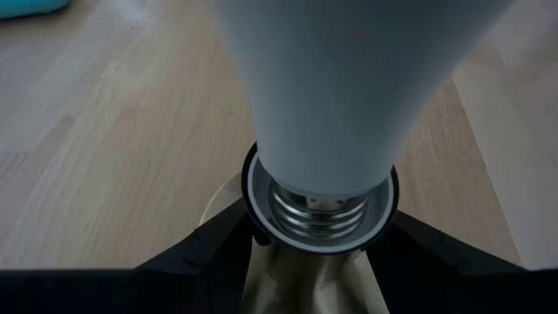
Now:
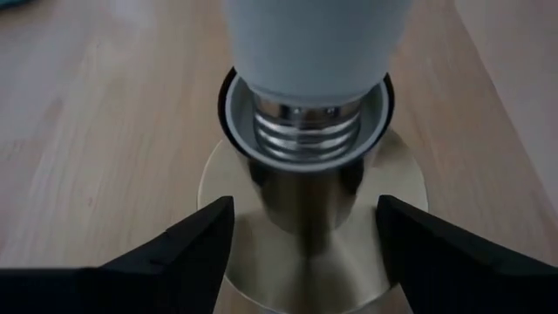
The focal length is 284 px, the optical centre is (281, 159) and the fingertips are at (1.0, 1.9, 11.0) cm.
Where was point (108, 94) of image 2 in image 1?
[119, 119]
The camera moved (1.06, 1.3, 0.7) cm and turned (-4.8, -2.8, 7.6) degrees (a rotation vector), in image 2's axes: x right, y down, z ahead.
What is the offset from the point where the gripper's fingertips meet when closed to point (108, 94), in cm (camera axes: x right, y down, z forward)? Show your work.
In image 1: (119, 119)
Lens distortion: small
Without the rotation = (119, 119) rotated by (4.8, 2.8, -7.6) degrees = (130, 117)
Disparity in y = 117 - 94 = 23 px
Pixels from centre = 117 - 159 = -42 px
Depth = (focal length × move down - pixels from centre × move ahead) / disparity = (284 × 1.3 - (-42) × 0.7) / 23 = (369.2 - (-29.4)) / 23 = 398.6 / 23 = 17.3 cm
Right of the camera ≈ -10.7 cm
Down from the camera ≈ -4.0 cm
From the fingertips = (right, down, depth) - fingertips = (-10.7, -4.0, 17.3) - (1.0, 1.9, 11.0) = (-11.7, -5.9, 6.3) cm
Between the fingers? no
